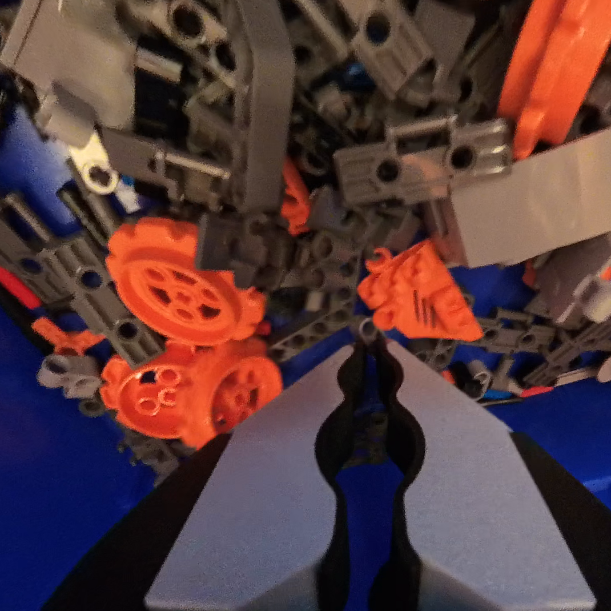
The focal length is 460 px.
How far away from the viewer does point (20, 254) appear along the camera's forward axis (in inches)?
5.24

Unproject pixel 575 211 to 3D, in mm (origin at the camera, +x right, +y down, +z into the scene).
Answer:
(64, -22, 106)

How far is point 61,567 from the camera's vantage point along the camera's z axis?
134mm

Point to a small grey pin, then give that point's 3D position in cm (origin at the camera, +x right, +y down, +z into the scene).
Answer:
(366, 329), at (2.1, 0.9, 15.4)

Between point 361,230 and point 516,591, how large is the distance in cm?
9.3

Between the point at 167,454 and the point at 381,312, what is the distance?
0.323 feet

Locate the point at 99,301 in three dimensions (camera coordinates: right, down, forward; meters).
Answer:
(-0.055, 0.001, 0.138)

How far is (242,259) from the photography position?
11.1cm

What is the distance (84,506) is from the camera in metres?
0.15

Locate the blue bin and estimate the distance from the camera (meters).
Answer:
[3, 438], 0.131 meters

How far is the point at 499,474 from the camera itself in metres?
0.08

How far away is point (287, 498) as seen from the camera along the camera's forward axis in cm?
7.6

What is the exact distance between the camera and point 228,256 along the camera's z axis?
0.11 meters

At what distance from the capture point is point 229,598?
6.0cm
